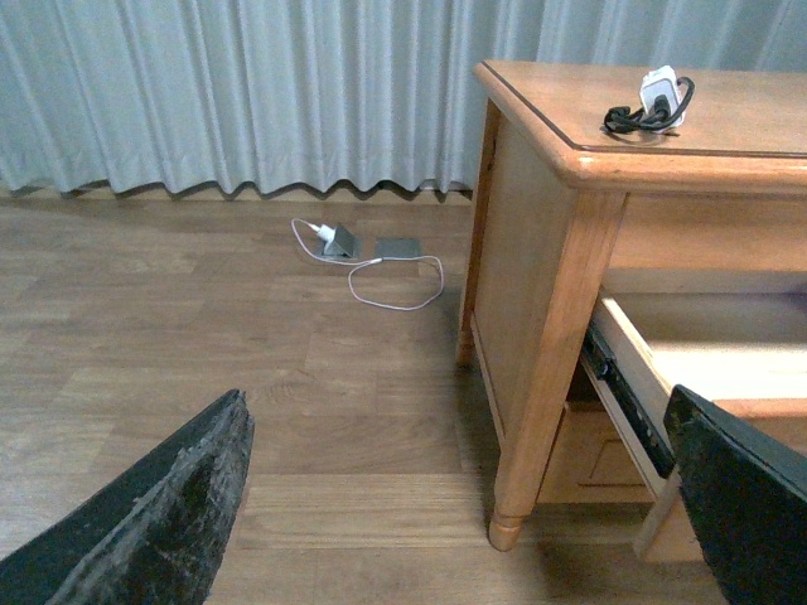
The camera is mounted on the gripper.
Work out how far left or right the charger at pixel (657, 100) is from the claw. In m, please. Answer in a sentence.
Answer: It's 0.169 m to the right.
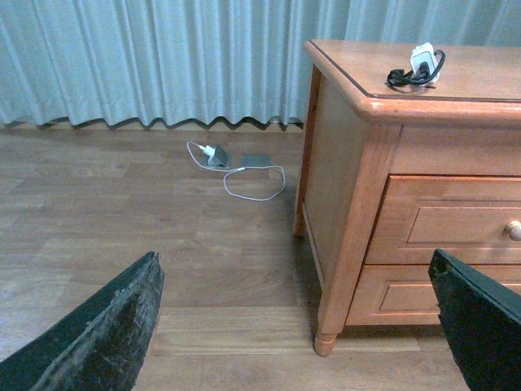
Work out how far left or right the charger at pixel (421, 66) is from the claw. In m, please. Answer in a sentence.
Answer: It's 0.168 m to the right.
